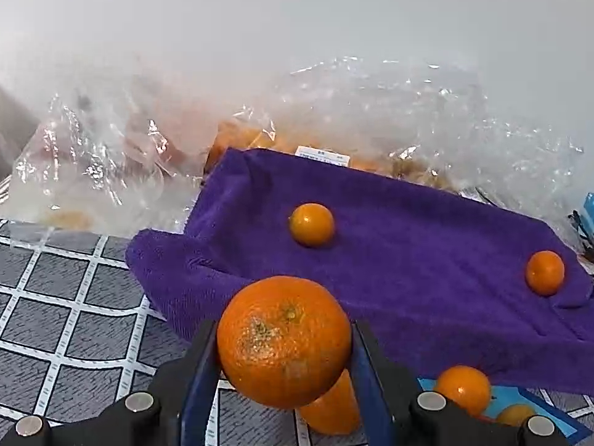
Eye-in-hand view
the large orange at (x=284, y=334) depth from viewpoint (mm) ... 99
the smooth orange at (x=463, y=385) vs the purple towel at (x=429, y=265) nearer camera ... smooth orange
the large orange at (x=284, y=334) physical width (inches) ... 1.5
